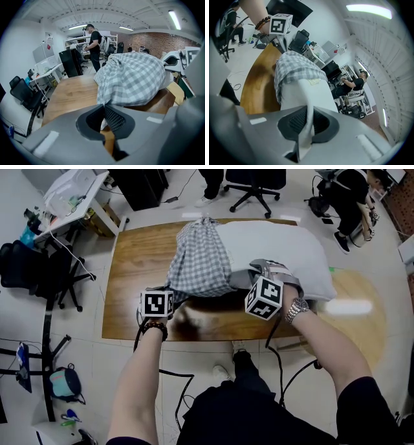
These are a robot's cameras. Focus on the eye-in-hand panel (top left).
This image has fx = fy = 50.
Seen from the camera, the point at (x=98, y=60) lies at a depth of 1250 mm.
Measured from the camera, the point at (x=81, y=57) is 1882 mm away.
From where the picture was taken, the point at (x=82, y=59) is about 1961 mm away.
